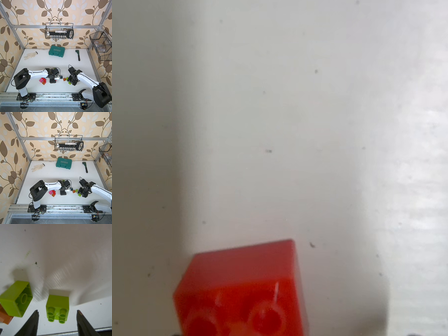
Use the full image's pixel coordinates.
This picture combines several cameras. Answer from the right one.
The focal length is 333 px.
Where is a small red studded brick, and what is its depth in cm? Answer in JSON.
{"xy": [242, 321], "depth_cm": 8.4}
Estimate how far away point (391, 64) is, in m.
0.09
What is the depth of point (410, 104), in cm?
9.0
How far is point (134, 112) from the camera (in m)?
0.09
